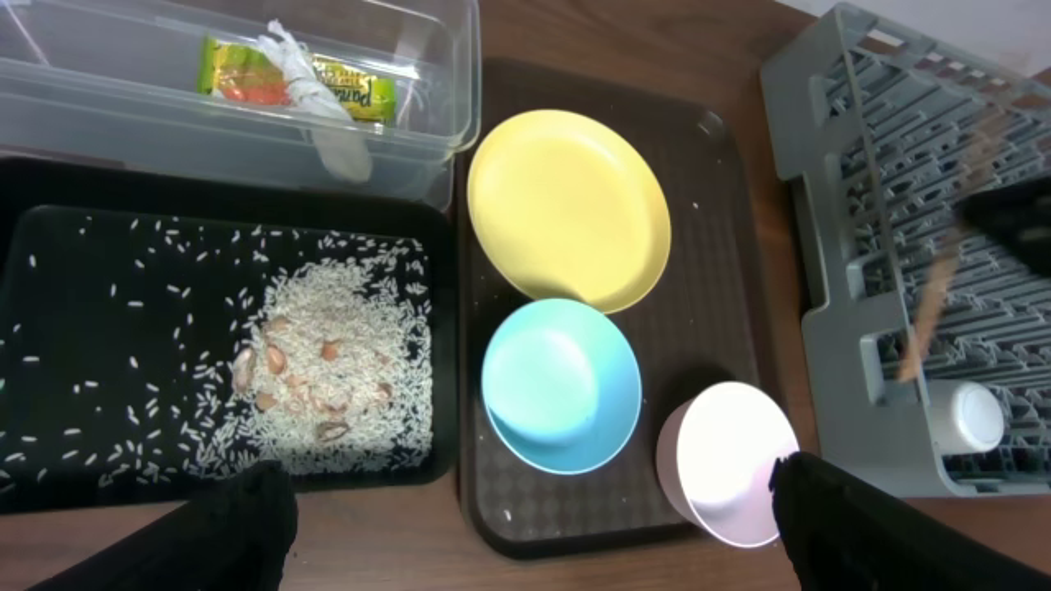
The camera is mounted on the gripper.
Operator: Estimate the small white cup near (964,417)'s real width, not how big it looks in the image.
Robot: For the small white cup near (964,417), the width is 64 mm.
Operator: Please tell me whether the black tray near (82,330) or the brown tray near (542,514) is farther from the camera.
Robot: In terms of distance to the camera, between the black tray near (82,330) and the brown tray near (542,514) the larger belongs to the brown tray.
Operator: Quick one: depth of the small white cup near (964,417)?
Robot: The distance from the camera to the small white cup near (964,417) is 428 mm.
